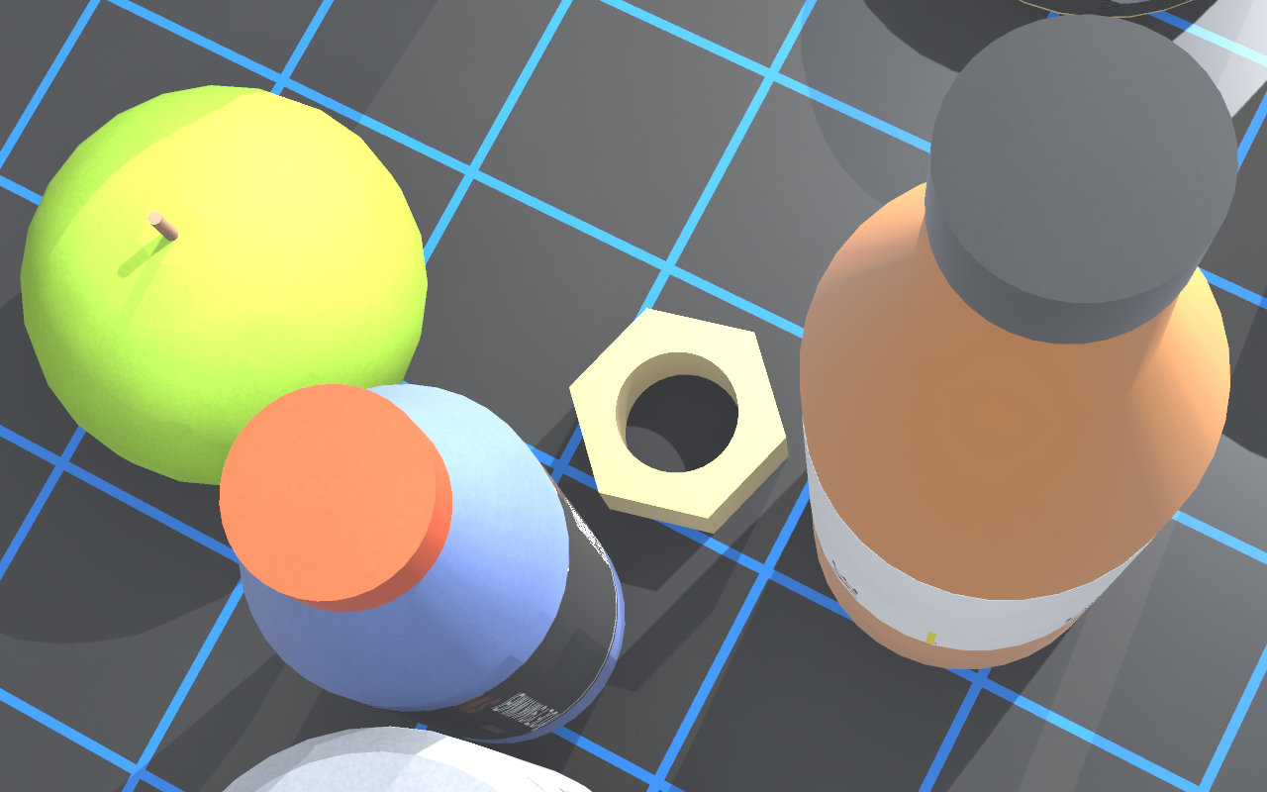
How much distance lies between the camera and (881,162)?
0.456m

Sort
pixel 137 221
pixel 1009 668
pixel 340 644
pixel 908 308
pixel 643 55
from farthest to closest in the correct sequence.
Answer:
pixel 643 55 > pixel 1009 668 > pixel 137 221 > pixel 340 644 > pixel 908 308

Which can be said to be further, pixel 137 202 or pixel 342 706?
pixel 342 706

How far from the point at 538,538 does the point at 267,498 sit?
5.2 centimetres

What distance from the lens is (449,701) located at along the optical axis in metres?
0.342

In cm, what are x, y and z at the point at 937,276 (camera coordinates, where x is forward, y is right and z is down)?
(23.7, 3.3, -1.3)

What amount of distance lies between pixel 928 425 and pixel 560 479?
18.3cm

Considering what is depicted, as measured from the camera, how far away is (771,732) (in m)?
0.433

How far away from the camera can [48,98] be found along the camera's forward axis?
47.8 centimetres

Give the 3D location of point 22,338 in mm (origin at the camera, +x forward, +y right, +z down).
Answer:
(466, -132, -12)

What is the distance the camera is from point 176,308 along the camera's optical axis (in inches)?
15.34

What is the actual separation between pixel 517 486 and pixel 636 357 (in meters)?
0.105

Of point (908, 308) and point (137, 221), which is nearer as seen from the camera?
point (908, 308)

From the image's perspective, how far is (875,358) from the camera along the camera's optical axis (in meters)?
0.279

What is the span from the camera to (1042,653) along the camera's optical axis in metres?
0.431

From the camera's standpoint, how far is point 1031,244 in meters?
0.212

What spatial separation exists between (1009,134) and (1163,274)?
0.068ft
